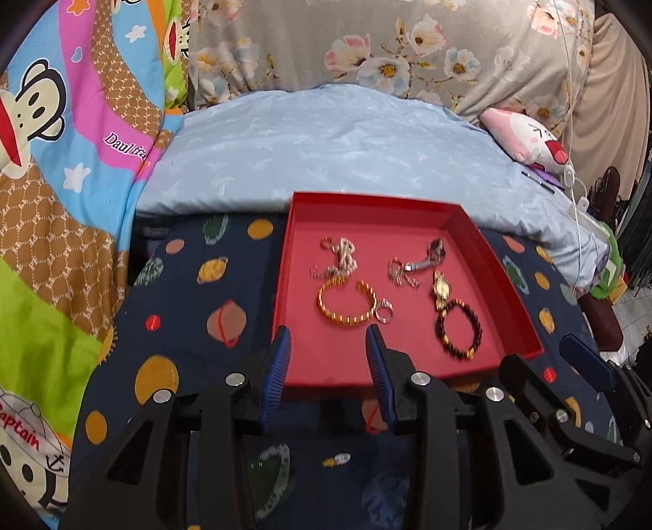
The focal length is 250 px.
depth of pixel [492, 383] - 18.7 centimeters
larger camera distance pixel [449, 317] or pixel [484, 145] - pixel [484, 145]
which farther pixel [504, 295] or pixel [517, 377] - pixel [504, 295]
